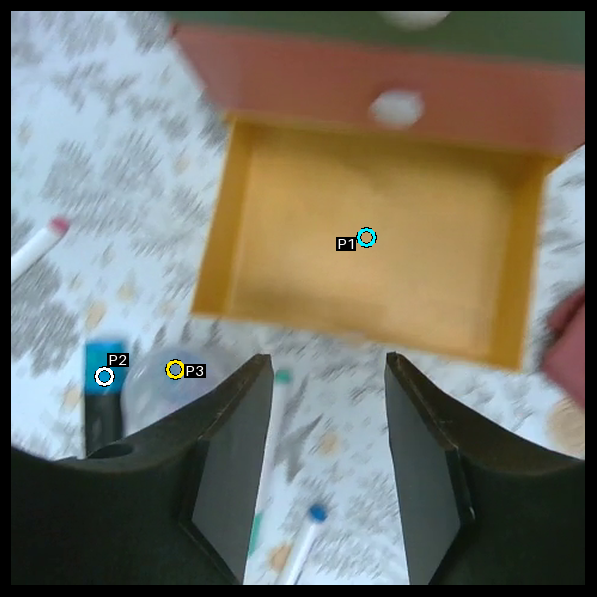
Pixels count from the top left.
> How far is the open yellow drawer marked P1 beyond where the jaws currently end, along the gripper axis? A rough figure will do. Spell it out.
Sixteen centimetres
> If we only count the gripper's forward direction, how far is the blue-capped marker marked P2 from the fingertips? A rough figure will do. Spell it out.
Eight centimetres
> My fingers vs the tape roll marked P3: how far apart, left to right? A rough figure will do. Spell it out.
Left nine centimetres
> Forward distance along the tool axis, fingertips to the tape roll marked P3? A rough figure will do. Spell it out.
Six centimetres
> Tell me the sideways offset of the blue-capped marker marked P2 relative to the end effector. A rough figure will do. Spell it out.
Left fifteen centimetres
